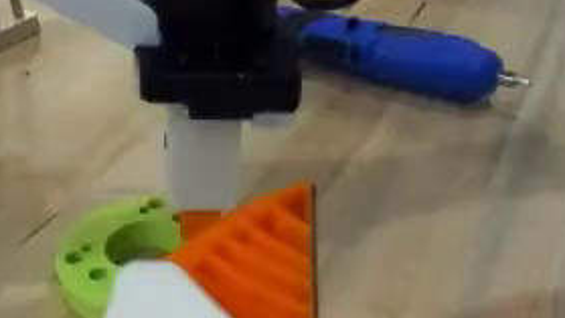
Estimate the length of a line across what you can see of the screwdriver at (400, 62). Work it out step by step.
Real size ≈ 4.5 cm
Edges: (395, 88), (407, 28)
Size in the image = √((407 − 395)² + (88 − 28)²) = 61 px
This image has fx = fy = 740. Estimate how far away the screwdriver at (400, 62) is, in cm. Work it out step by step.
Distance = focal length × real size / size in the image = 740 × 4.5 / 61 = 54.6 cm
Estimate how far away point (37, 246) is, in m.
0.421
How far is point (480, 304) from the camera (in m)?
0.388
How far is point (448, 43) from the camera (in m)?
0.539
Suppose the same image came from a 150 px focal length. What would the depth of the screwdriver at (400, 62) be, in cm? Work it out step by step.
Distance = focal length × real size / size in the image = 150 × 4.5 / 61 = 11.1 cm
